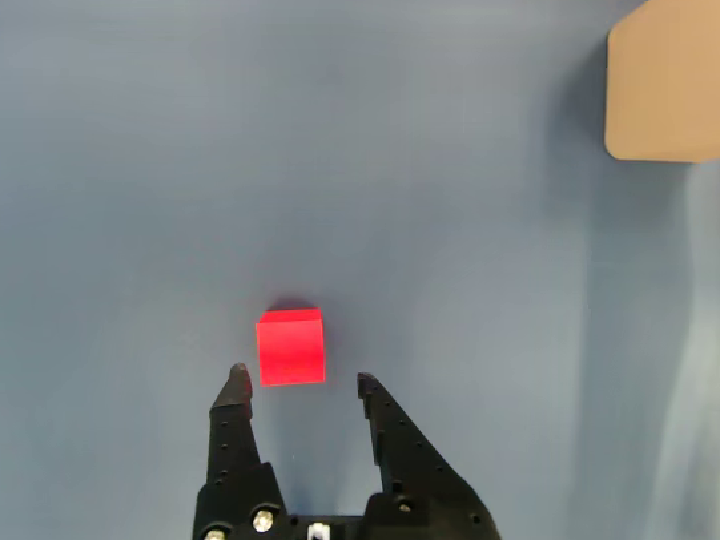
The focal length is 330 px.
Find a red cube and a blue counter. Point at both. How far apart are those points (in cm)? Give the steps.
Red cube: at (290, 346), depth ≈ 15.2 cm
Blue counter: at (79, 182), depth ≈ 16.8 cm
Difference across the image ≈ 13.8 cm
Depth difference = 16.8 - 15.2 = 1.6 cm
Straight-line distance = √(difference across the image² + depth difference²) = √(13.8² + 1.6²) = 13.9 cm
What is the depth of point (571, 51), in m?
0.173
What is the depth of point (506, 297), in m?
0.191
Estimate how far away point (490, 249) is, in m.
0.186
